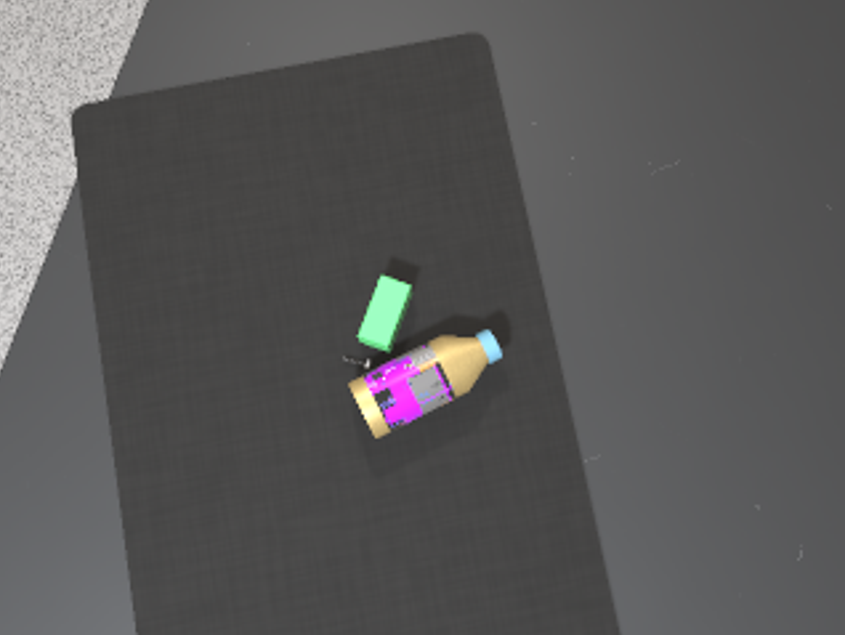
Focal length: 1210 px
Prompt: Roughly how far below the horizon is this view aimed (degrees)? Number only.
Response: 79

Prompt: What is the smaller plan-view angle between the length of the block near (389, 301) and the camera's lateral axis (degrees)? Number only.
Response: 70

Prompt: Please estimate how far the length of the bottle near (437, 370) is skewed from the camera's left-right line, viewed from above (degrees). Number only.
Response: 27

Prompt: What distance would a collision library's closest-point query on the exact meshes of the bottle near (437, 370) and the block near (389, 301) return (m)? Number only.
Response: 0.013

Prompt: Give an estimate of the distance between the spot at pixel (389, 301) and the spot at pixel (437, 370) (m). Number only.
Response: 0.085

